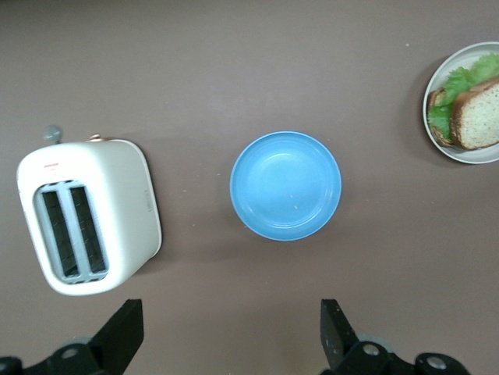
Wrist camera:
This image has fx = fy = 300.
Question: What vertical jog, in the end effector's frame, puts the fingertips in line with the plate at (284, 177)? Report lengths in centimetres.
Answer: Up 5.2 cm.

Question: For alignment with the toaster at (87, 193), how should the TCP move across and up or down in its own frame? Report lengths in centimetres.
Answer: Left 21.7 cm, then up 3.6 cm.

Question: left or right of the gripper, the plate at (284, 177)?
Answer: Right.

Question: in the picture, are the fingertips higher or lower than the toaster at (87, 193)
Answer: Lower.

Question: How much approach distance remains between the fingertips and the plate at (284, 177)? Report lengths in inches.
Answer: About 15.6 in.

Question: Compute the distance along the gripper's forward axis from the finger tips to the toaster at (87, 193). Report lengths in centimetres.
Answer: About 25.5 cm.

